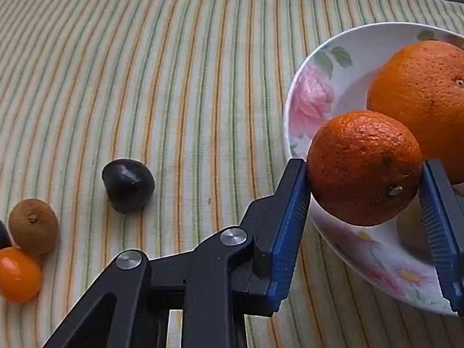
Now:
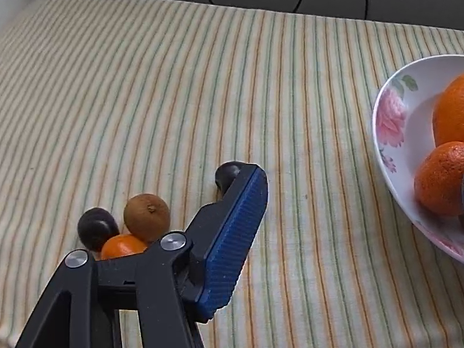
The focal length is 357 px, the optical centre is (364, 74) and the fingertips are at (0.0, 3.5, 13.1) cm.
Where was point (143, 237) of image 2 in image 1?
[28, 251]
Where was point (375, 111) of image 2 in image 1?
[291, 93]
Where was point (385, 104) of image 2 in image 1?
[304, 84]
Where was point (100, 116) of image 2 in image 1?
[1, 106]
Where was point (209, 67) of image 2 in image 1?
[114, 43]
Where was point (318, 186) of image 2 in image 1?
[224, 186]
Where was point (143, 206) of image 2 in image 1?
[24, 214]
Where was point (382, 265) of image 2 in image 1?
[300, 290]
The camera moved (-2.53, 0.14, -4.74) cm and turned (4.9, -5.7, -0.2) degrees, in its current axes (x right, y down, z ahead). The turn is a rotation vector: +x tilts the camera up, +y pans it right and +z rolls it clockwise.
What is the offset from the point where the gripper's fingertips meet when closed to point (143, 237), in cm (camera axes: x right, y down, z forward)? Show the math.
Same point in image 1: (28, 251)
Lens distortion: too large to triangulate
Estimated depth ≈ 14.1 cm
Right of the camera ≈ -11.1 cm
Down from the camera ≈ 8.2 cm
Offset = (right, down, depth) - fingertips = (-11.1, 8.2, 14.1) - (0.0, 3.5, 13.1) = (-11.1, 4.7, 1.0) cm
Would the fingertips close on that exact spot? no
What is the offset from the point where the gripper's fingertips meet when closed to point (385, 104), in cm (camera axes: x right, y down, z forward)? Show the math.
Same point in image 1: (304, 84)
Lens distortion: small
Corrected for the turn = (304, 84) rotated by (-4.9, 5.7, 0.2) degrees = (340, 114)
Disparity in x = 340 - 385 = -45 px
Pixels from centre = 340 - 364 = -24 px
Depth = (focal length * move right - pixels from centre * move ahead) / disparity = (357 * (-2.53) - (-24) * (-4.74)) / (-45) = (-903.21 - 113.76) / (-45) = -1016.97 / (-45) = 22.6 cm
Right of the camera = (x - centre x) * depth / focal length = (385 - 364) * 22.6 / 357 = 1.3 cm
Down from the camera = (y - centre y) * depth / focal length = (104 - 74) * 22.6 / 357 = 1.9 cm
Offset = (right, down, depth) - fingertips = (1.3, 1.9, 22.6) - (0.0, 3.5, 13.1) = (1.3, -1.6, 9.5) cm
Would the fingertips close on that exact spot? no
